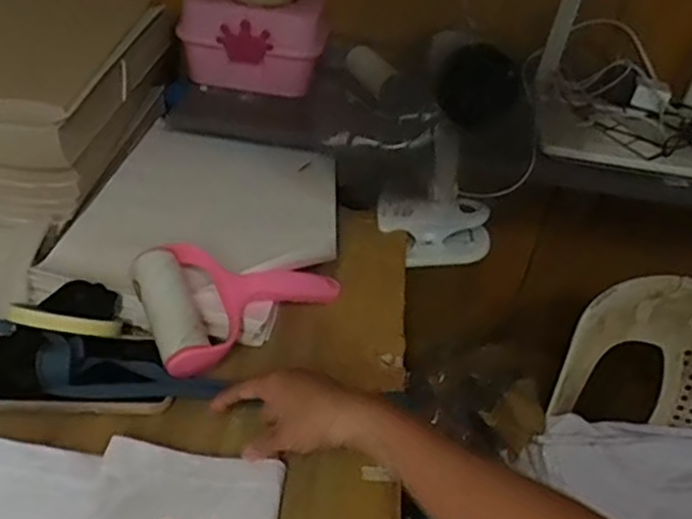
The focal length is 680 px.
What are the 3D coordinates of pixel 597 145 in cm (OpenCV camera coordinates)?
(30.0, -13.6, 81.7)

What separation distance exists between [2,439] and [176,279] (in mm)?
178

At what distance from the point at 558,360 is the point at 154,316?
0.834 metres

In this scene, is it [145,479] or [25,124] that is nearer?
[145,479]

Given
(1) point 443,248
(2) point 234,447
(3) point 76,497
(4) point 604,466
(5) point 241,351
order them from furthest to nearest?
(4) point 604,466
(1) point 443,248
(5) point 241,351
(2) point 234,447
(3) point 76,497

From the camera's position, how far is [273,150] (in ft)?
2.678

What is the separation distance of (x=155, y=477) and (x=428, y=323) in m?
0.732

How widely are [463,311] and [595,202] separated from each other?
12.92 inches

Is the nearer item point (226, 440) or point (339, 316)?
point (226, 440)

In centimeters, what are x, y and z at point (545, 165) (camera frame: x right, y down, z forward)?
(23.5, -11.1, 80.6)

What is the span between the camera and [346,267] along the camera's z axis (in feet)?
2.278

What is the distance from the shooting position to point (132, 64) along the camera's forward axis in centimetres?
76.5

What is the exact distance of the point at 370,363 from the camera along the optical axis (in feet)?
2.003

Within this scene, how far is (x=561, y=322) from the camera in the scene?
1.096m

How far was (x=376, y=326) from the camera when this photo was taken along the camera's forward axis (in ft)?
2.102

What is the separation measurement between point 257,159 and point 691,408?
68.1cm

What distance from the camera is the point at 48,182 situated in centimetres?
64.2

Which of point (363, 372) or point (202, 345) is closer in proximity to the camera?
point (202, 345)

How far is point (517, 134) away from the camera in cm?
77.4

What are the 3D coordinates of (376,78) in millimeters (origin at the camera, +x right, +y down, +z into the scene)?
(41, -240, 904)

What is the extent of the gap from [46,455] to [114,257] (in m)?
0.214

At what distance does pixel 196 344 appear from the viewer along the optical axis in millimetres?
545

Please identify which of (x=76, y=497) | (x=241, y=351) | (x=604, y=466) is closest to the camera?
(x=76, y=497)
